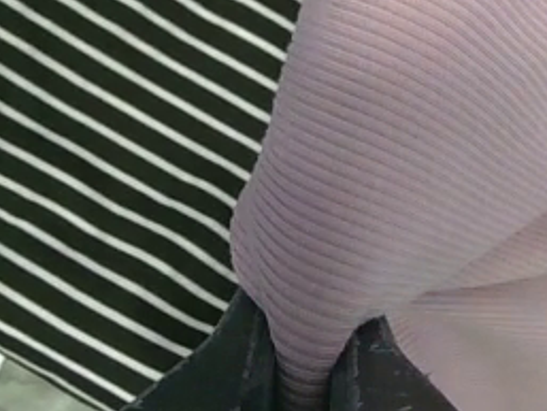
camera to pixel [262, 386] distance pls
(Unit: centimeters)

9.3 cm

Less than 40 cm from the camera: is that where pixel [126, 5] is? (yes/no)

yes

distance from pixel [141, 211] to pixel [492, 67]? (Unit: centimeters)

15.2 cm

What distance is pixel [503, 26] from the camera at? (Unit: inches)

4.6 in

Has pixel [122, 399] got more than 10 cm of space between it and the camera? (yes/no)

yes

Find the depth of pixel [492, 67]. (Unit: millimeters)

117 mm

